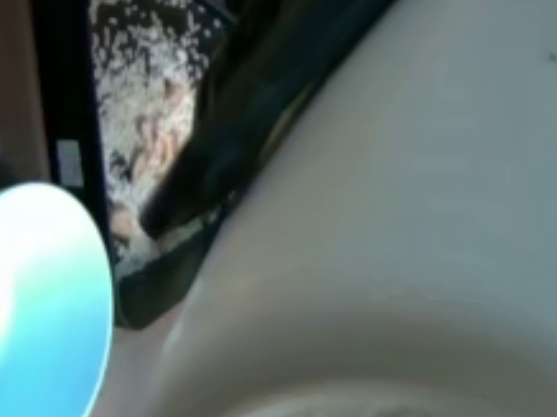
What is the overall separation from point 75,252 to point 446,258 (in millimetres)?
358

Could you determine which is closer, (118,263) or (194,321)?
(194,321)

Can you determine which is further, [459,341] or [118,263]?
[118,263]

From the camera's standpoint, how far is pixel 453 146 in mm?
87

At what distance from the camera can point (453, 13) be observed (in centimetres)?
11.1

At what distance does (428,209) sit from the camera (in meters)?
0.079

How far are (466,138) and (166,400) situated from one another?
40 mm

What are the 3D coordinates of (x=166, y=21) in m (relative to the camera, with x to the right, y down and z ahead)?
(-0.066, -0.118, 0.555)

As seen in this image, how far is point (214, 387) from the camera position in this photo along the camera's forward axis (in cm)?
7.7

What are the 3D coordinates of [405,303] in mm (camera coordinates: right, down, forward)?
(11, 8, 71)

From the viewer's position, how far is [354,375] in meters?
0.071

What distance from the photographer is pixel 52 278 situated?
420mm

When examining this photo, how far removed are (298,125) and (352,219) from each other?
0.026m

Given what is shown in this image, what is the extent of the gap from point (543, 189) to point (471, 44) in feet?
0.096

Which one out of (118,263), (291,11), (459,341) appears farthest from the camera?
(118,263)

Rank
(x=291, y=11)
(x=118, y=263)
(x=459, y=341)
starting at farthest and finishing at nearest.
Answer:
(x=118, y=263) > (x=291, y=11) > (x=459, y=341)

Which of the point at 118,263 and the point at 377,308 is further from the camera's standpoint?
the point at 118,263

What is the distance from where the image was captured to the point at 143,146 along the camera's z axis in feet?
1.749

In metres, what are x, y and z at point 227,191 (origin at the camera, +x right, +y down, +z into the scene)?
(-0.005, -0.002, 0.103)

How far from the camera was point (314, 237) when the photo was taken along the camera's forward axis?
8.1cm

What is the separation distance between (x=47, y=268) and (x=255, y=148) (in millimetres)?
333

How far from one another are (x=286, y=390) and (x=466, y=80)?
0.045 meters

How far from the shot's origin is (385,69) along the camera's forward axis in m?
0.104
